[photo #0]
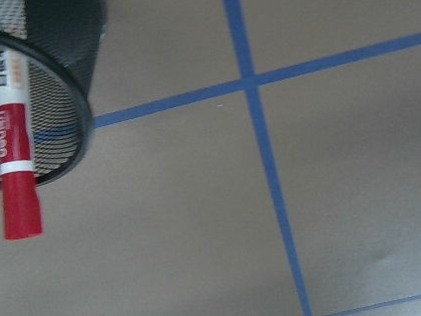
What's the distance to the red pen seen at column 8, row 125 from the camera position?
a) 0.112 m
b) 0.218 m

b

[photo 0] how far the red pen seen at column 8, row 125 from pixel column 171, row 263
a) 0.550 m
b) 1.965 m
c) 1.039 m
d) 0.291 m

d

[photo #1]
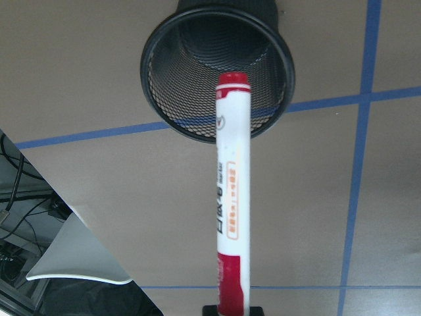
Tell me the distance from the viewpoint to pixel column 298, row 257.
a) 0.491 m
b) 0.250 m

a

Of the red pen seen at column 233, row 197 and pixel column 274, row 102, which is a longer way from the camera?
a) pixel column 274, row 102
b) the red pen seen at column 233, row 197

a

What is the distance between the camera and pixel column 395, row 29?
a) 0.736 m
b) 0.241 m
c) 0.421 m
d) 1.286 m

b

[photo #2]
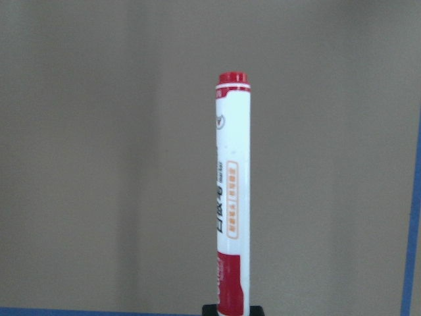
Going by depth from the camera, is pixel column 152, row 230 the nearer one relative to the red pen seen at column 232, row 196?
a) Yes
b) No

b

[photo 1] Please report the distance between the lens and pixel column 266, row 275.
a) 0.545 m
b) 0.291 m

a

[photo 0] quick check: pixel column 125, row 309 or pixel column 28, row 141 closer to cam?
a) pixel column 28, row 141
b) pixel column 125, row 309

a

